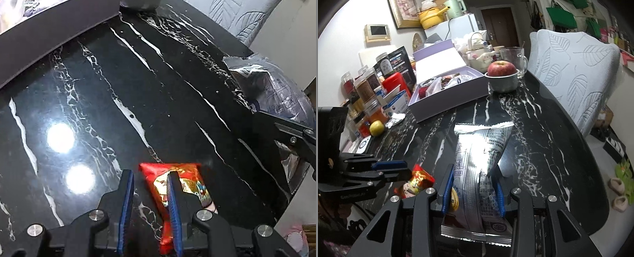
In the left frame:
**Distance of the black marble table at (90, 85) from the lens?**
19.3 cm.

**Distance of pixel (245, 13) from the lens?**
39.0 cm.

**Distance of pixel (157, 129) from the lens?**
18.2 cm.

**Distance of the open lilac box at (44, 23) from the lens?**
17.3 cm.

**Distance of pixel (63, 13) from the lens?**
18.9 cm.

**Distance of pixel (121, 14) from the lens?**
28.5 cm.

